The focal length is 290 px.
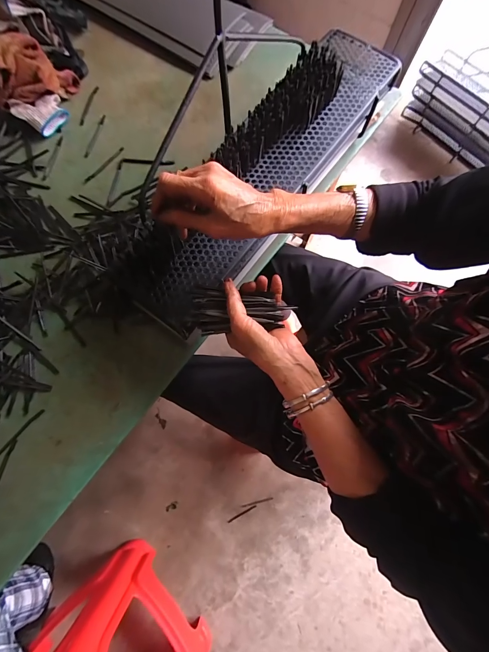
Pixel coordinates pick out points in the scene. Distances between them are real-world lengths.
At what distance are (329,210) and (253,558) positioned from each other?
104.9 centimetres

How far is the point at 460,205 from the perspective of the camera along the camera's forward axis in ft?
0.97

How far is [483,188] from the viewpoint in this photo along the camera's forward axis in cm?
27.5

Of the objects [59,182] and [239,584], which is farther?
[239,584]

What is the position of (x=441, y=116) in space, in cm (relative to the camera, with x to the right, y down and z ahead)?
(77.1, -82.0, 119.6)

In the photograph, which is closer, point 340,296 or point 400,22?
point 340,296

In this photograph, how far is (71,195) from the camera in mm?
546

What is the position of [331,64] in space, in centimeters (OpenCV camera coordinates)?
(12.6, -38.3, 44.4)

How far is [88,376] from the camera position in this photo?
447mm

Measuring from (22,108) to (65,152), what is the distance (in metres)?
0.11

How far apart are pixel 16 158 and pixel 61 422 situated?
54.1cm

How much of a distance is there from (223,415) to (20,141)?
689mm

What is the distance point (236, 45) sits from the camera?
0.60m

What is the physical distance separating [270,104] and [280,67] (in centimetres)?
28.0

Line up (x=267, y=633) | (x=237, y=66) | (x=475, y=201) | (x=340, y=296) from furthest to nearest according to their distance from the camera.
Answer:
(x=267, y=633) > (x=237, y=66) > (x=340, y=296) > (x=475, y=201)

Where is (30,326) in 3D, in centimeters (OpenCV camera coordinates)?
(-36.4, 0.2, 47.0)

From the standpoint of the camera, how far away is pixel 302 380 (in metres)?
0.32

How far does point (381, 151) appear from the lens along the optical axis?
132.7 centimetres

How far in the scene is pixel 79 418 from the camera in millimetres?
429

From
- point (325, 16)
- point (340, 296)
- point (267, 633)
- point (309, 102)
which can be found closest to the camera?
point (309, 102)

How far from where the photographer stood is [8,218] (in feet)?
1.70

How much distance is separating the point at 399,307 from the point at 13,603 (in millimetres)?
839
